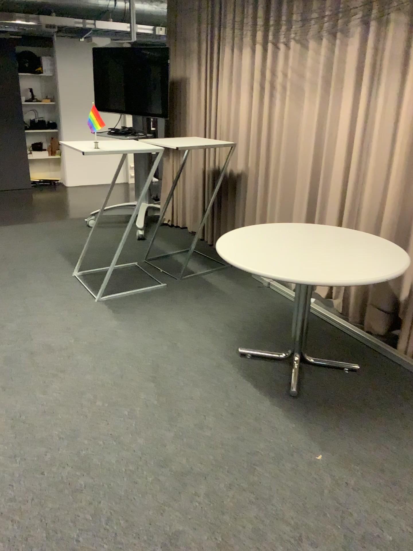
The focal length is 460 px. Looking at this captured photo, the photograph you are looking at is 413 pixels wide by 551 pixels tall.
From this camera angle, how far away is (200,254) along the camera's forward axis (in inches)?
174

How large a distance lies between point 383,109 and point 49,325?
8.18ft

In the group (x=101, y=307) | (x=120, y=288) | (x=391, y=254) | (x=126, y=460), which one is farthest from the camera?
(x=120, y=288)

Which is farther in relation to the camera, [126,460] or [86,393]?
[86,393]

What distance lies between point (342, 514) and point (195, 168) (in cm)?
379

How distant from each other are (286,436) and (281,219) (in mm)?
1930

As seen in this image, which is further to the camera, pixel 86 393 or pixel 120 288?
pixel 120 288

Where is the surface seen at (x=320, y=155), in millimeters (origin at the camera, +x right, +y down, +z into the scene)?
(798, -795, 3193)

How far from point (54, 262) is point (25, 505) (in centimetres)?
269

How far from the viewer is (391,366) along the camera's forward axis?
2.66 meters

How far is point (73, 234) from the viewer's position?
194 inches

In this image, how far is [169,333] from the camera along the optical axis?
3018 mm

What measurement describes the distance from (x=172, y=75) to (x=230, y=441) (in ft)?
13.3

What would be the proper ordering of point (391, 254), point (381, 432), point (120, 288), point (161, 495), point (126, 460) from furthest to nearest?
1. point (120, 288)
2. point (391, 254)
3. point (381, 432)
4. point (126, 460)
5. point (161, 495)

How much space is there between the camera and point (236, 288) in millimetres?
3693

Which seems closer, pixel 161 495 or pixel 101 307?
pixel 161 495

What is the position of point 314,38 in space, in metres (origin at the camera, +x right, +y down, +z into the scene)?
(0.72, -1.54, 3.07)

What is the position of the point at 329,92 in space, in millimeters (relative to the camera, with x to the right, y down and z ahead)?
(818, -1171, 3045)

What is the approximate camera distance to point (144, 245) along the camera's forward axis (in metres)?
4.49

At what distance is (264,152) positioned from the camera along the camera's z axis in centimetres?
375

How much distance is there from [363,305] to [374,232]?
509 millimetres

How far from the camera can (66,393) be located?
2.38m

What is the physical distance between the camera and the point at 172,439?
2084 millimetres
